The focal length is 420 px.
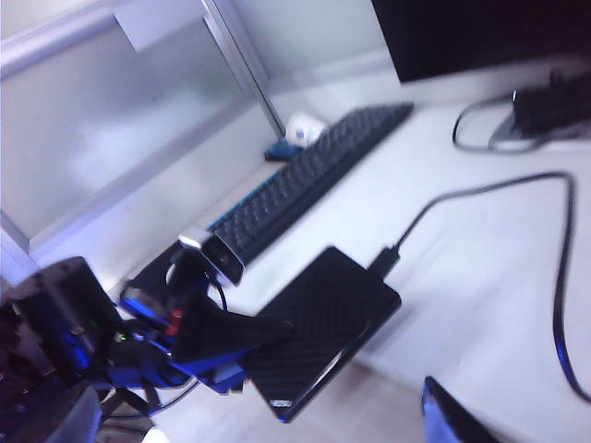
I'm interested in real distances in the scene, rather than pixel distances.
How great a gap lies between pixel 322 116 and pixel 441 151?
1.264 feet

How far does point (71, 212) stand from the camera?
30.35 inches

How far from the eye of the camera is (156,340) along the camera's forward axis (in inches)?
12.19

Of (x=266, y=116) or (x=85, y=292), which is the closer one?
(x=85, y=292)

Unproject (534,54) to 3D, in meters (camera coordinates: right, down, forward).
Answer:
(0.254, -0.180, 0.458)

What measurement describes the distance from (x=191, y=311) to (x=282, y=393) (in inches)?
3.50

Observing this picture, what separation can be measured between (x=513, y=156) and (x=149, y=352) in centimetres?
42.1

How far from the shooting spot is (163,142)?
86.6cm

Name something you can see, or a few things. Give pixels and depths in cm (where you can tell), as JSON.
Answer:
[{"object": "portable hard drive", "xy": [325, 325], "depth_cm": 30.3}, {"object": "data cable", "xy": [486, 190]}]

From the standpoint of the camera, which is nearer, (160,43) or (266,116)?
(160,43)

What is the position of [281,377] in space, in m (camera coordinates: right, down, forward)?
(-0.013, 0.108, 0.287)

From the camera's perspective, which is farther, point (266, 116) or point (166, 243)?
point (266, 116)

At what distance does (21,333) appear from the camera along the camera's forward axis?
316 mm

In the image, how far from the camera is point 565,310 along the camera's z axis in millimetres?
294

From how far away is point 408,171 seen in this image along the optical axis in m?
0.551

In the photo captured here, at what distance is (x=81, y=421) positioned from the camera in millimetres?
86

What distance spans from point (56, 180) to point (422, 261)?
664 mm

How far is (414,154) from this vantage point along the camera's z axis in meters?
0.583
